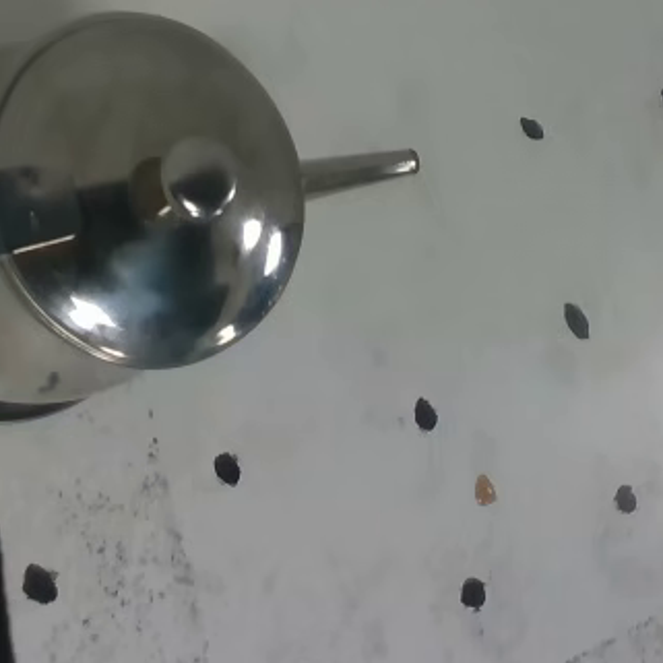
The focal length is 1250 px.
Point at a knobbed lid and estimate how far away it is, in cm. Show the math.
Location: (168, 137)
Endpoints: (116, 14), (180, 364)
Apparent span = sqrt((180 - 116)^2 + (364 - 14)^2) = 356 px
True span ≈ 7.2 cm
Distance = focal length * true span / apparent span = 1250 * 7.2 / 356 = 25.3 cm
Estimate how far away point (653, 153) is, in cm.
52.7
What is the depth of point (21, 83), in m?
0.24
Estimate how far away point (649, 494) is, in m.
0.49
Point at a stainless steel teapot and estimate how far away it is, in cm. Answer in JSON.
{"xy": [62, 213], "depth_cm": 23.2}
